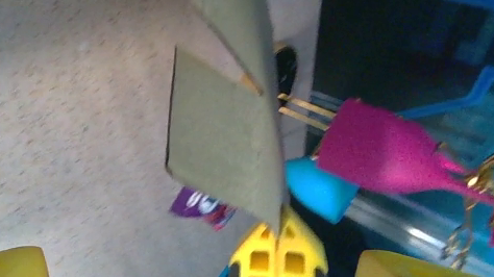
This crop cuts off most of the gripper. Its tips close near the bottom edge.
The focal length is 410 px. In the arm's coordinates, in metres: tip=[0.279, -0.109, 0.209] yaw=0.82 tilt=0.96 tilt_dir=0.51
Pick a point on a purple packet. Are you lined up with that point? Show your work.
Purple packet: at (200, 204)
Spot straight below the gripper: left of the picture
Gap right in the picture ≈ 0.225 m
Gap up in the picture ≈ -0.348 m
Picture right, in the arm's axes = (cos(yaw), sin(yaw)) = (cos(0.82), sin(0.82)) = (0.682, 0.731)
Picture up, in the arm's axes = (-sin(yaw), cos(yaw)) = (-0.731, 0.682)
Move = gap right × picture right + gap up × picture up = 0.225 × (0.682, 0.731) + (-0.348) × (-0.731, 0.682) = (0.408, -0.073) m
New position = tip + move = (0.279, -0.109) + (0.408, -0.073) = (0.687, -0.182) m
Length of the move = √(0.408² + (-0.073)²) = 0.414 m
Lined up (within 0.02 m)? 0.414 ≥ 0.02, so no
